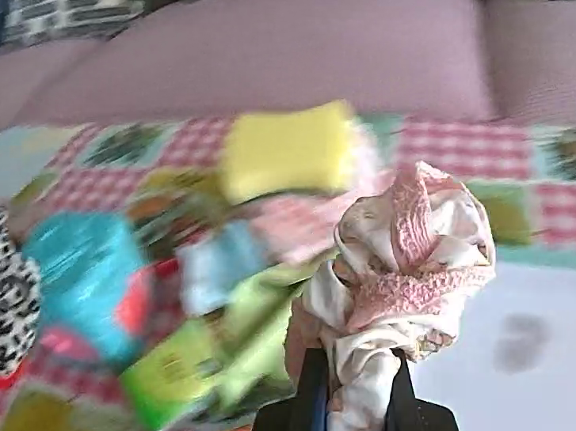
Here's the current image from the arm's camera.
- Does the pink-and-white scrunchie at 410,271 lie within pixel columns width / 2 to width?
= yes
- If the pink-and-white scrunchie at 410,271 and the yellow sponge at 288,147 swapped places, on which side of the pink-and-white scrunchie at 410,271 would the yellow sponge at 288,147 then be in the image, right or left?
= right
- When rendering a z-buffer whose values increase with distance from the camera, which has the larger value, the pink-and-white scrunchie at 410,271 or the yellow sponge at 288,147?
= the yellow sponge
